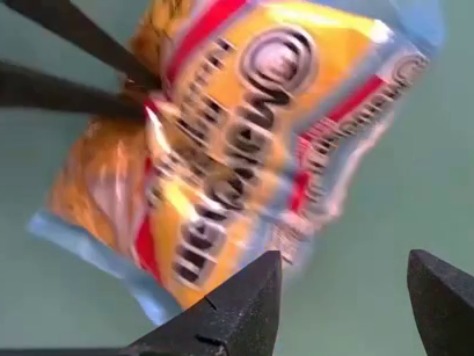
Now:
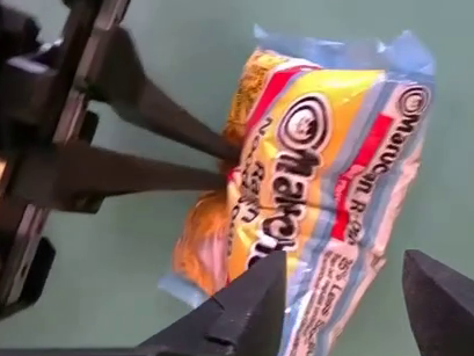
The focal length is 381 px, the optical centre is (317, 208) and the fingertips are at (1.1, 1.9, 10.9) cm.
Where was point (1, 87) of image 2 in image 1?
out of view
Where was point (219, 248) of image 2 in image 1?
[123, 192]
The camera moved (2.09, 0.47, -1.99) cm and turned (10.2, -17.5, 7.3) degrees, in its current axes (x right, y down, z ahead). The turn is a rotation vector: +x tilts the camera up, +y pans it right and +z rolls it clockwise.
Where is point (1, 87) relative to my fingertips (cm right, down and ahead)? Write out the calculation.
Same point in image 1: out of view, so can't triangulate
Estimated depth ~ 14.5 cm
Right of the camera ~ -12.2 cm
Down from the camera ~ -4.7 cm
From the fingertips = (right, down, depth) - fingertips = (-12.2, -4.7, 14.5) - (1.1, 1.9, 10.9) = (-13.3, -6.6, 3.6) cm
If I closed now, would that point be between the fingertips? no
